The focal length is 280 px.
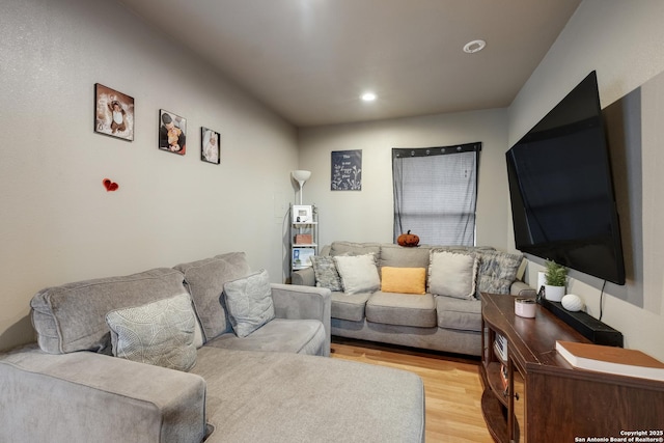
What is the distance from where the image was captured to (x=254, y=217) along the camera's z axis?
2.94m

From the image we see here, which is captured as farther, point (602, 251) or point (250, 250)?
point (250, 250)

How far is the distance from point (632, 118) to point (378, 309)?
6.69ft

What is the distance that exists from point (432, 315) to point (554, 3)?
2271mm

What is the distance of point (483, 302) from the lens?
6.66ft

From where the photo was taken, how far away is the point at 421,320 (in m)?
2.45

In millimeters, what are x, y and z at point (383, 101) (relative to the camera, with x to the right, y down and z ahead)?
(552, -1293, 3031)

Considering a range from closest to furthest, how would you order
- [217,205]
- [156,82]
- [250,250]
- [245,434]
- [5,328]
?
[245,434]
[5,328]
[156,82]
[217,205]
[250,250]

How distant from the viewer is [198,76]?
222cm

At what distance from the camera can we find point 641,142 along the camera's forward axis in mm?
1199

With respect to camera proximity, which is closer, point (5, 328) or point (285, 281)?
point (5, 328)

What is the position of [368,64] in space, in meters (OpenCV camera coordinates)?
(0.30, -1.28, 2.31)

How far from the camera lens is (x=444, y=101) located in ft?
9.91

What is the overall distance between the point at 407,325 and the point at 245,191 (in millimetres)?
1978

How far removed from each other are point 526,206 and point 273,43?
2.21m

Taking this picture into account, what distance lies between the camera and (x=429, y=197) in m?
3.47

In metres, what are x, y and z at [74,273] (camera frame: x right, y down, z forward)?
(-1.33, 0.27, 1.45)

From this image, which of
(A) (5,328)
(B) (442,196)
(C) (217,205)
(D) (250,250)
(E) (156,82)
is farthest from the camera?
(B) (442,196)

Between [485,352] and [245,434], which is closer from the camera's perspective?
[245,434]

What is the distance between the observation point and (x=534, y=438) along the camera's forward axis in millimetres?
1064

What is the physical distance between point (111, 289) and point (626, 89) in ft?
8.50

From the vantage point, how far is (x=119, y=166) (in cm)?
166

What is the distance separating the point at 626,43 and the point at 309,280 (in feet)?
8.86
